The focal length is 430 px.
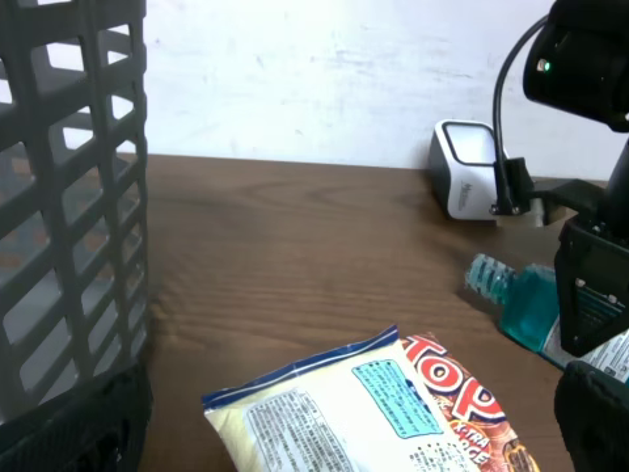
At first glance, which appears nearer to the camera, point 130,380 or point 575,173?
point 130,380

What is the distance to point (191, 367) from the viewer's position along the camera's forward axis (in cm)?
29.4

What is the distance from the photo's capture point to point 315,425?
8.49 inches

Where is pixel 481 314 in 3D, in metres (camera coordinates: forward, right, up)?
(0.359, 0.146, -0.068)

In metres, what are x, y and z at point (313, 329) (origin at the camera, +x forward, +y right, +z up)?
(0.332, 0.000, -0.073)

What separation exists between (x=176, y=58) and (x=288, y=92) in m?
0.14

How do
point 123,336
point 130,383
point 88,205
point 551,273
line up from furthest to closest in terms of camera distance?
point 551,273 > point 123,336 > point 88,205 > point 130,383

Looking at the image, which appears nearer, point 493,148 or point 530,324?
point 530,324

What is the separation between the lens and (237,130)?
0.57 meters

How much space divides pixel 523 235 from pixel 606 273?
249mm

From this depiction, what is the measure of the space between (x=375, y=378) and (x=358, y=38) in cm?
42.3

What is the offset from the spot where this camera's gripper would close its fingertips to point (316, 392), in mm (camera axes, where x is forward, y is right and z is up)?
(144, -6, -54)

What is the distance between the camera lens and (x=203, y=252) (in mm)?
405

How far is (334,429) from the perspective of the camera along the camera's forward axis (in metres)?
0.21

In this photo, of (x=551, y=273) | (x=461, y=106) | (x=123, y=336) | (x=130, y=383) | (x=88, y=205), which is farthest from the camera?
(x=461, y=106)

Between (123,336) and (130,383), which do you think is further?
(123,336)

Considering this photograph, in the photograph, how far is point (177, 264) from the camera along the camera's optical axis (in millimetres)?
389

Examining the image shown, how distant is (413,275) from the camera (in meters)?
0.40

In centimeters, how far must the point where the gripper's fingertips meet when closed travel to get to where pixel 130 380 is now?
4.8

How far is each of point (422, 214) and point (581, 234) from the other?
0.26m

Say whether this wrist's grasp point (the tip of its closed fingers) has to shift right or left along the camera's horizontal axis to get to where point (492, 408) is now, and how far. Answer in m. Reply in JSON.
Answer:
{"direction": "right", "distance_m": 0.099}

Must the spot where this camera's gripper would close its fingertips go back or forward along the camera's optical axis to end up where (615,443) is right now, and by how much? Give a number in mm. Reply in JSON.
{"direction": "back", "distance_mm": 22}

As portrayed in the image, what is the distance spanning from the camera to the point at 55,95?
5.59 inches

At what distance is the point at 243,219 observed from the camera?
18.11 inches

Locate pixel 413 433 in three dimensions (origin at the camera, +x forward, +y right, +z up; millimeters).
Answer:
(216, 51, -102)

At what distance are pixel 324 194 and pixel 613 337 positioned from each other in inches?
13.47

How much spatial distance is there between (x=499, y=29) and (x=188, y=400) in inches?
21.17
